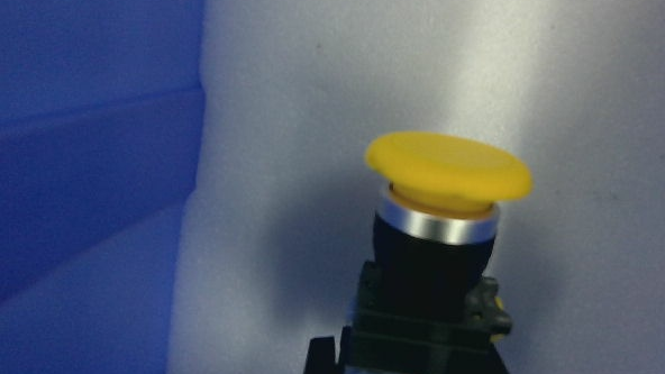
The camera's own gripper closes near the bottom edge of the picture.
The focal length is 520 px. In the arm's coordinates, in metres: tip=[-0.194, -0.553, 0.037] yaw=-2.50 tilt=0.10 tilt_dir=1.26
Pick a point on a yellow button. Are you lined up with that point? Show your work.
Yellow button: pixel (438, 172)
Where the gripper would land: (400, 368)
Error right in the picture ≈ 0.011 m
Error up in the picture ≈ 0.063 m
Picture right, in the arm's axes = (cos(yaw), sin(yaw)) = (cos(-2.50), sin(-2.50)) = (-0.801, -0.598)
Picture up, in the arm's axes = (-sin(yaw), cos(yaw)) = (0.598, -0.801)
Move = error right × picture right + error up × picture up = 0.011 × (-0.801, -0.598) + 0.063 × (0.598, -0.801) = (0.029, -0.057) m
Target = tip + move = (-0.194, -0.553) + (0.029, -0.057) = (-0.165, -0.610) m
Distance to move = √(0.029² + (-0.057)²) = 0.064 m
Lined up (within 0.02 m)? 0.064 ≥ 0.02, so no
